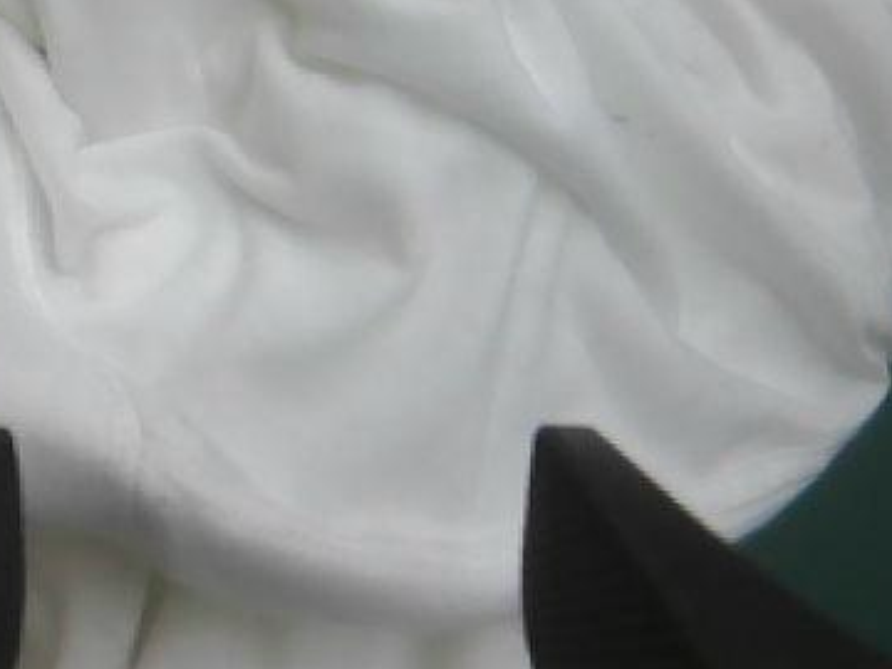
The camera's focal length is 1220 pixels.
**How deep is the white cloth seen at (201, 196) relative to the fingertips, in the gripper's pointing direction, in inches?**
4.9

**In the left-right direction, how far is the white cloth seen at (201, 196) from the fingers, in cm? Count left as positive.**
+1.4

